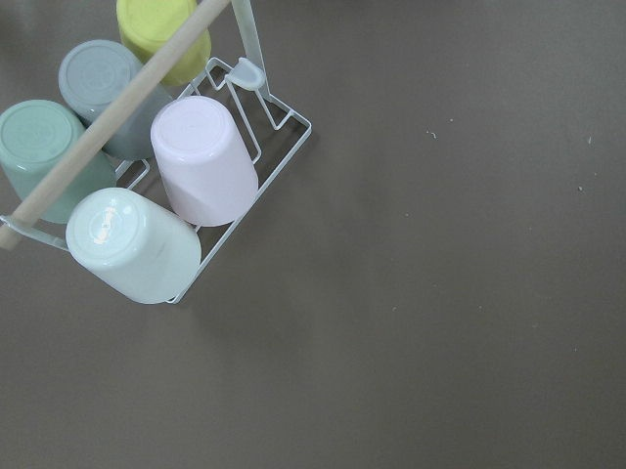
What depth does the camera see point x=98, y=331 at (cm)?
around 43.9 centimetres
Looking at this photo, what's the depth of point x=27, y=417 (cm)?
around 42.3 centimetres
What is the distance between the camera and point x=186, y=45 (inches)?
around 12.4 inches
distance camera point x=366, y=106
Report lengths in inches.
around 19.1 inches
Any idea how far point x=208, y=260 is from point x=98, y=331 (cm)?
around 12.5 centimetres
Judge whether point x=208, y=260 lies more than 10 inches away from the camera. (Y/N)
Y
